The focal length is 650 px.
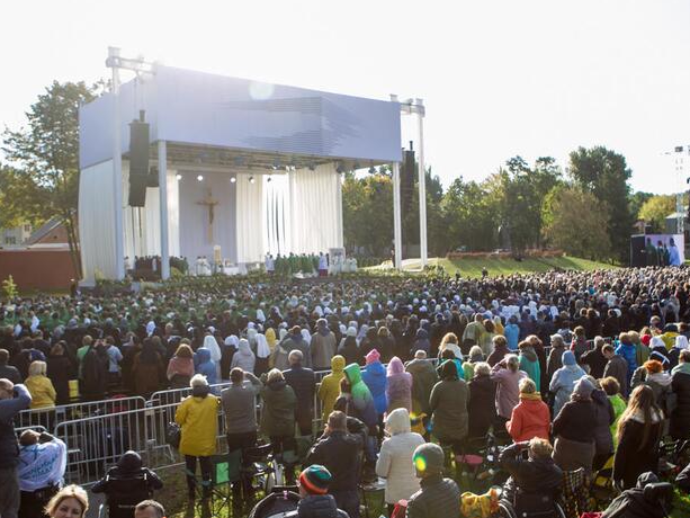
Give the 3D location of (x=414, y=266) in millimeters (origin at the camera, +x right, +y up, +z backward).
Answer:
(3647, -382, -34114)

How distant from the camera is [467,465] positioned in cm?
669

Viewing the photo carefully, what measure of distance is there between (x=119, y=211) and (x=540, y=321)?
1904 cm

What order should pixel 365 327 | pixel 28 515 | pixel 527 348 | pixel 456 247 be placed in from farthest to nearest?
pixel 456 247
pixel 365 327
pixel 527 348
pixel 28 515

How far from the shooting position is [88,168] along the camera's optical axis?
31.7 m

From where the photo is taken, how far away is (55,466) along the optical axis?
5.14 m

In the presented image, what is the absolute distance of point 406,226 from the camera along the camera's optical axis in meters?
54.3

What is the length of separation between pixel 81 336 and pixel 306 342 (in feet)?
13.2

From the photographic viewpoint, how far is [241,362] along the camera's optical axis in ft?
29.6

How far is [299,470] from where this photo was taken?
7311 millimetres

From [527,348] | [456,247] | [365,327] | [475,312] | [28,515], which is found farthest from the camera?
[456,247]

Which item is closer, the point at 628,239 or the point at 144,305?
the point at 144,305

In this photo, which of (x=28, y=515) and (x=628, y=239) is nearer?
(x=28, y=515)

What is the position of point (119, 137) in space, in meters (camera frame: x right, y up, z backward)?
(-9.45, 5.08, -27.23)

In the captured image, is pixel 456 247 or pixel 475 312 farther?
pixel 456 247

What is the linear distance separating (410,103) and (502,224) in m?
18.6

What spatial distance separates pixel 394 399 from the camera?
22.9 ft

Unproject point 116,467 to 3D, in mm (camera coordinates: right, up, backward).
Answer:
(-1566, -1431, -4447)

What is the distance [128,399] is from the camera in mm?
7965

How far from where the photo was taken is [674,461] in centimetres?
681

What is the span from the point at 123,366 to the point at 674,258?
33817 mm

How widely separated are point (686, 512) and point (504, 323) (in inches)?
293

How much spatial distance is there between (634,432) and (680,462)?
96.5 inches
